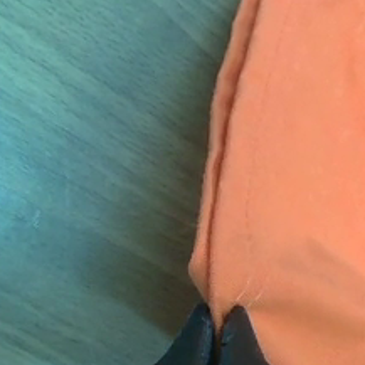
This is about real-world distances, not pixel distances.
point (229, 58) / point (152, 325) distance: 9.3 centimeters
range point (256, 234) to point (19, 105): 8.5 centimeters
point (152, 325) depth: 21.6 centimeters
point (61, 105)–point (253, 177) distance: 6.6 centimeters
